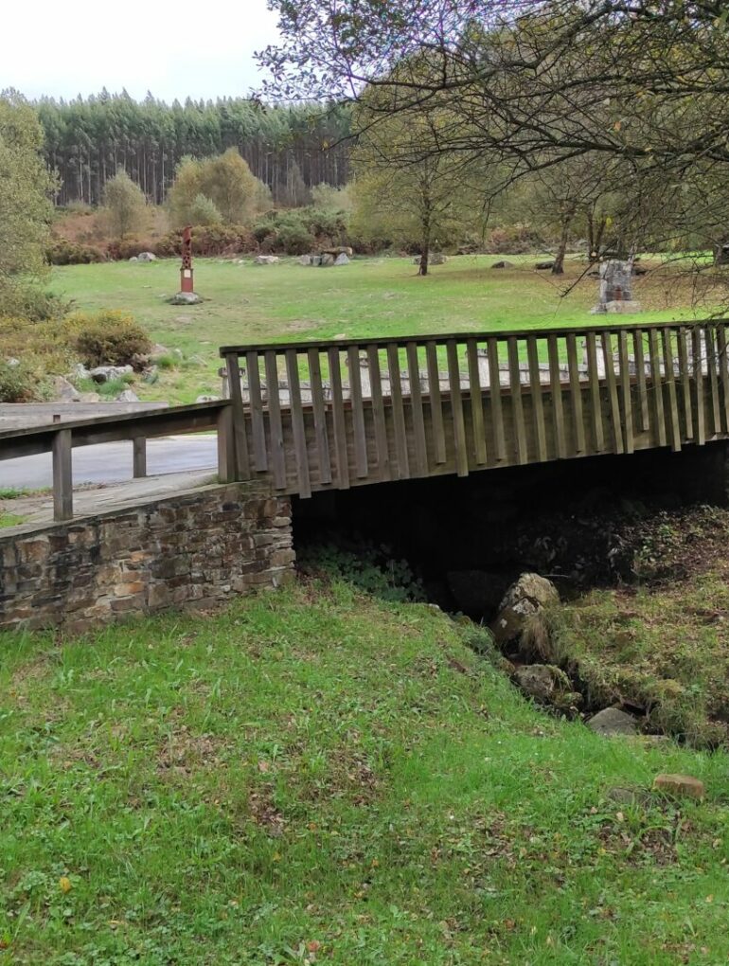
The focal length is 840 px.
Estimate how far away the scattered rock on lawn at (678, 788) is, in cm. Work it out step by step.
Opposite edges: (653, 780), (704, 790)
Physical span ≈ 32.1 cm
Span in the image = √((704 - 653)² + (790 - 780)²) = 52 px
Distance = focal length × physical span / span in the image = 840 × 32.1 / 52 = 518.5 cm
